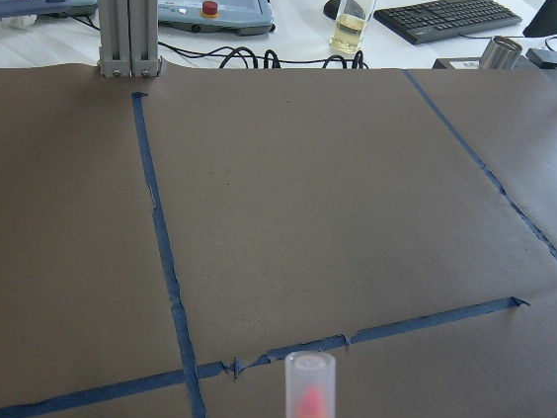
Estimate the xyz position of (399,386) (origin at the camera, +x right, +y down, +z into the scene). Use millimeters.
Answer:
(93, 137, 351)

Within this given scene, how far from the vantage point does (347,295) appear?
15.79 inches

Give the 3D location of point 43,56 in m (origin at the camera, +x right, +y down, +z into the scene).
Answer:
(-0.368, -0.239, 0.722)

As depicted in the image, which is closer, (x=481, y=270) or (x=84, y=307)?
(x=84, y=307)

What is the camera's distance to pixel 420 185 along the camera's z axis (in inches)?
20.65

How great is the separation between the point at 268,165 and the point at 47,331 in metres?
0.266

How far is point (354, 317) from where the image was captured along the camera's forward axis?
1.268 feet

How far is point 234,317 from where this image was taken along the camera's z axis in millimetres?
366

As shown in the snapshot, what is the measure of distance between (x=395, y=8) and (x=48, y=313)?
3.360ft

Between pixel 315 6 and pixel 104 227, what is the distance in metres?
0.847

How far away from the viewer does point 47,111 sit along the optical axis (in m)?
0.491

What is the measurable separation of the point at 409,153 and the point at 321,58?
407 mm

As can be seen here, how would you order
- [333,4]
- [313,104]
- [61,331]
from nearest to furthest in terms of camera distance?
1. [61,331]
2. [313,104]
3. [333,4]

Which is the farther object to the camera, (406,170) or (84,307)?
(406,170)

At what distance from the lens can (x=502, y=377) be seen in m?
0.374

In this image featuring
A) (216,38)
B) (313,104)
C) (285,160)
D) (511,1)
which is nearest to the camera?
(285,160)

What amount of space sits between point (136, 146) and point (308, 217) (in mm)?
194

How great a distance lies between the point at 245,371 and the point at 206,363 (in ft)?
0.095

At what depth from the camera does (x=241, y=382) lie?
13.04 inches

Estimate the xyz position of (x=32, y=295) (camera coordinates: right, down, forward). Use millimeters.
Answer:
(-186, 66, 346)

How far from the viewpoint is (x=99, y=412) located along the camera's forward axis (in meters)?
0.300

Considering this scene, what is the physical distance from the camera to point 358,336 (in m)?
0.375

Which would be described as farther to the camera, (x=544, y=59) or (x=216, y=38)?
(x=544, y=59)
